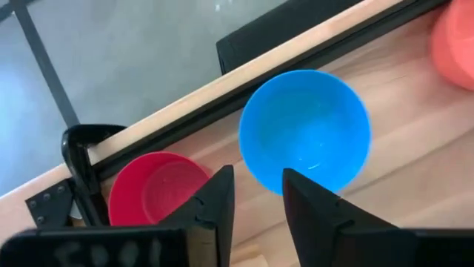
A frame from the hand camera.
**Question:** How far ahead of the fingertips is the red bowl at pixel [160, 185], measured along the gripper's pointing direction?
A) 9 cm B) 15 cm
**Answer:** B

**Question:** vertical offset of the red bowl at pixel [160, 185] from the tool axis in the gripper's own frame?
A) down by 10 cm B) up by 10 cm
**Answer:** A

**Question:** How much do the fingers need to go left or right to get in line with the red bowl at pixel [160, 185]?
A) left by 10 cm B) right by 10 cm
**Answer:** A

